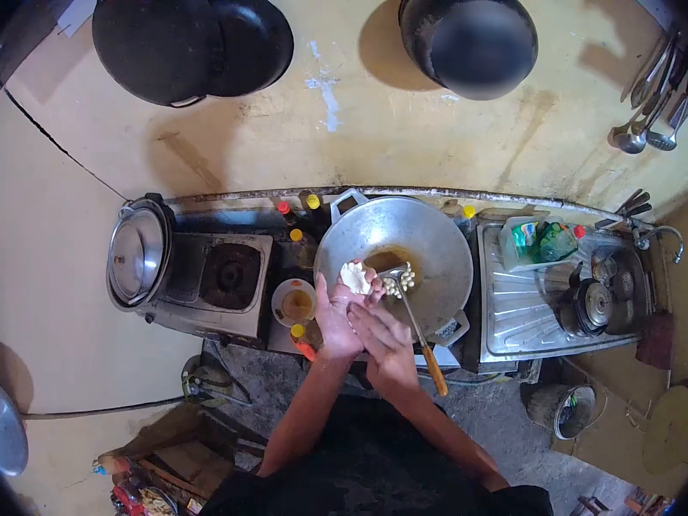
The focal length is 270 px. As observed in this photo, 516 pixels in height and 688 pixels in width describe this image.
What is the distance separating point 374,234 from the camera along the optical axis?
731 mm

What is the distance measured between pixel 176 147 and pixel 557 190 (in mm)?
1043

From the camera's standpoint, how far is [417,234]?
0.712 meters

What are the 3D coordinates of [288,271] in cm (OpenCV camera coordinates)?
(-18.3, 4.5, 86.5)

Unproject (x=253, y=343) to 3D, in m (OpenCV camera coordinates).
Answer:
(-0.286, 0.267, 0.768)

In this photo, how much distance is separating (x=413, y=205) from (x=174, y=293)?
858 millimetres

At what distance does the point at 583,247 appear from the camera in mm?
653

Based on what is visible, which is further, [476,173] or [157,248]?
[157,248]

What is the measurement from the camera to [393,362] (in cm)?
33.9

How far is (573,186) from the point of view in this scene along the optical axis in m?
0.504

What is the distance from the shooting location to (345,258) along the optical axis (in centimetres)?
73.0

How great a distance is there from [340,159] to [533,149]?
0.463 m

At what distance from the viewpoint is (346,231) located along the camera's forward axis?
27.93 inches

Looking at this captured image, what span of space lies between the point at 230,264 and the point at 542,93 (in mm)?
957

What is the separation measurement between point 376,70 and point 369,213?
0.403 meters

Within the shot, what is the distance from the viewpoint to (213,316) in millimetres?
775

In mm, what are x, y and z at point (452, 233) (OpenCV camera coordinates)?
(286, -64, 653)

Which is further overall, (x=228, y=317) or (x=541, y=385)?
(x=541, y=385)

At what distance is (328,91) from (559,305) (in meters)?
0.852

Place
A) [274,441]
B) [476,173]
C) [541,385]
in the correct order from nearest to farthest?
[274,441] → [476,173] → [541,385]

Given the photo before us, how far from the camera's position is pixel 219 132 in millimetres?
521

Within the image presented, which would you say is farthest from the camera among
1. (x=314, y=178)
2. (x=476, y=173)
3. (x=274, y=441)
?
(x=314, y=178)
